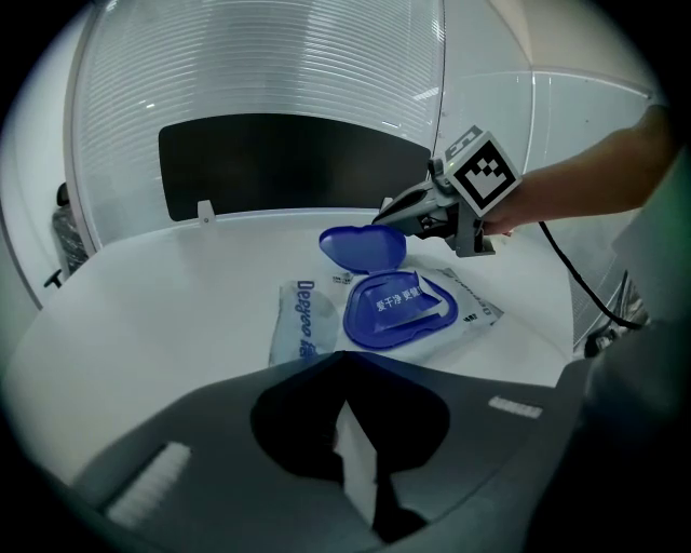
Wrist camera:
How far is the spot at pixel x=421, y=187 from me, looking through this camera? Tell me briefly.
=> Estimated at 20 centimetres.
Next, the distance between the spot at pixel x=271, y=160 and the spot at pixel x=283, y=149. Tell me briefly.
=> 4 centimetres or so.
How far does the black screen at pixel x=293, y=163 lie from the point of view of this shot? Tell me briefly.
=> Somewhere near 34 centimetres.
